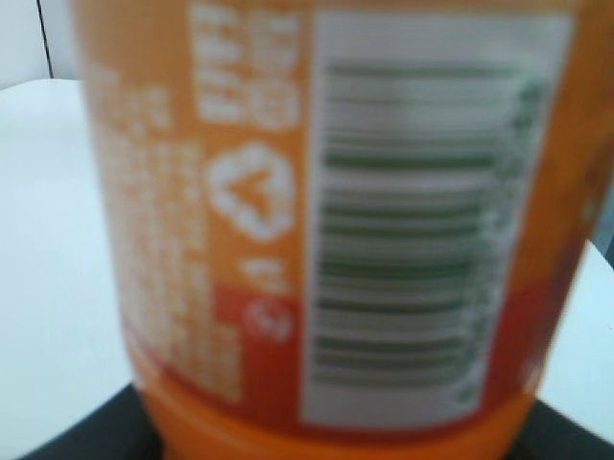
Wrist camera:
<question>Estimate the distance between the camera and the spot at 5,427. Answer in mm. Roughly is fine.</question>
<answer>172</answer>
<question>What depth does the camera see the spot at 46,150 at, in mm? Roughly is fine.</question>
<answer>401</answer>
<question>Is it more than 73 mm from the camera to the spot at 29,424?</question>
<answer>yes</answer>
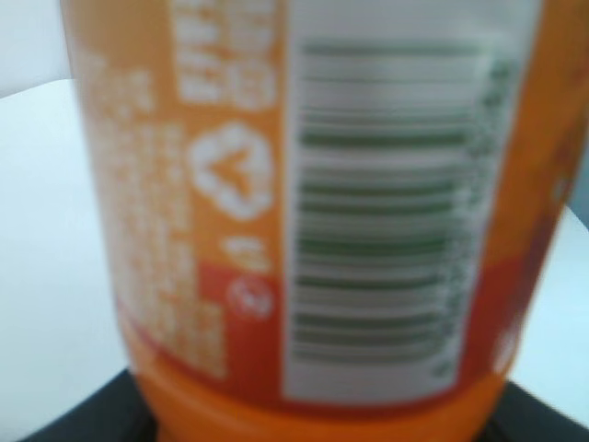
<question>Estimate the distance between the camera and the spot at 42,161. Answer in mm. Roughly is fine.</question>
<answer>377</answer>
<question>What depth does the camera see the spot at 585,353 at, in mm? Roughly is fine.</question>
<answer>220</answer>
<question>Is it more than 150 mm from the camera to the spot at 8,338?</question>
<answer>yes</answer>
